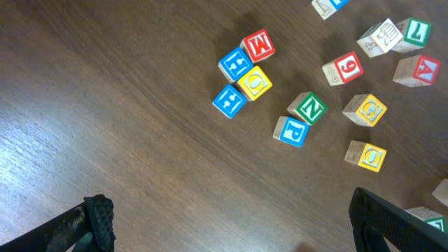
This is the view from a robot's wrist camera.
to point at the blue-topped block at pixel 235,65 how must the gripper move in left right and up down
(Unit: cm) Just the number. Positive means left and down.
Answer:
-1.3, -1.9
whats the distance to the blue block at pixel 231,101 from the gripper fingers
(Unit: cm) Just the number.
Answer:
18.8
Question for the scene: gripper goes 30 cm ahead in its facing direction — is the blue-topped block at pixel 235,65 still beyond it? Write 1 for yes and 0 for no.
Answer:
0
